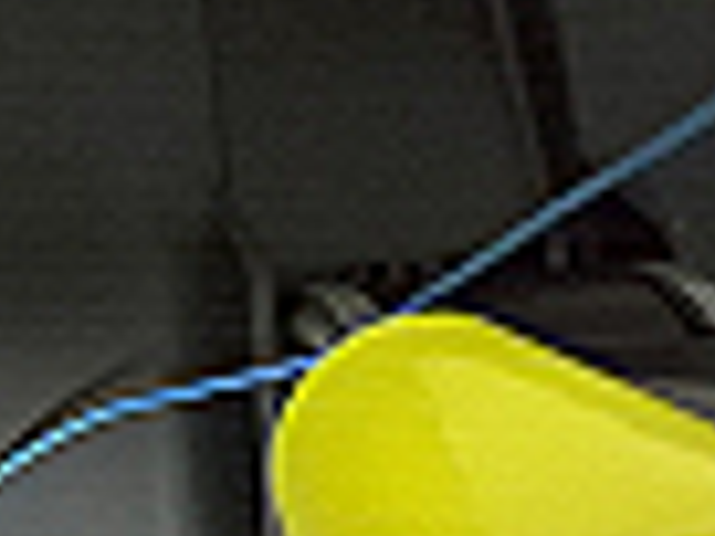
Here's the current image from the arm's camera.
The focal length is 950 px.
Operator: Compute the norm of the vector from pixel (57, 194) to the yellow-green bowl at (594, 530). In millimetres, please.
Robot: 323 mm
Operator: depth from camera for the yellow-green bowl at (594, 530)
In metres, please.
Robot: 0.124 m
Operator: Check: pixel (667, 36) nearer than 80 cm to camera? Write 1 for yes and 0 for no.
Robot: 1
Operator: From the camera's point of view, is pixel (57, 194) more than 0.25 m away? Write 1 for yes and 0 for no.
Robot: 1
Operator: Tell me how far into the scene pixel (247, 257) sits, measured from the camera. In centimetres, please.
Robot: 38.2 cm
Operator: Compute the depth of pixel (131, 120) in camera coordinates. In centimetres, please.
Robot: 41.7 cm
